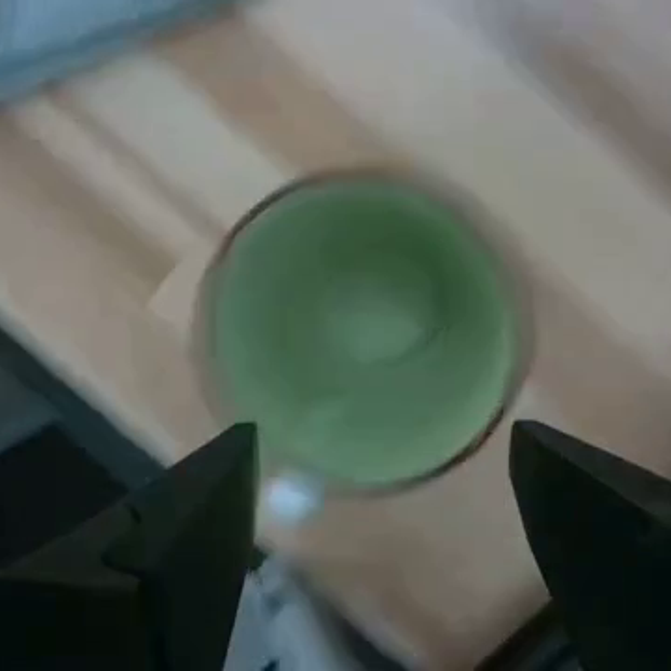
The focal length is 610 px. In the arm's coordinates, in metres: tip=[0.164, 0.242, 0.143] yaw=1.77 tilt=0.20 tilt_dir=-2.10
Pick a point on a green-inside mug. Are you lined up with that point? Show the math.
Green-inside mug: at (364, 334)
Going straight down, the gripper lands at: (404, 303)
Gap right in the picture ≈ -0.016 m
Gap up in the picture ≈ -0.013 m
Picture right, in the arm's axes = (cos(yaw), sin(yaw)) = (cos(1.77), sin(1.77)) = (-0.198, 0.980)
Picture up, in the arm's axes = (-sin(yaw), cos(yaw)) = (-0.980, -0.198)
Move = gap right × picture right + gap up × picture up = -0.016 × (-0.198, 0.980) + (-0.013) × (-0.980, -0.198) = (0.016, -0.013) m
New position = tip + move = (0.164, 0.242) + (0.016, -0.013) = (0.180, 0.229) m
Distance to move = √(0.016² + (-0.013)²) = 0.021 m
Lined up (within 0.02 m)? 0.021 ≥ 0.02, so no
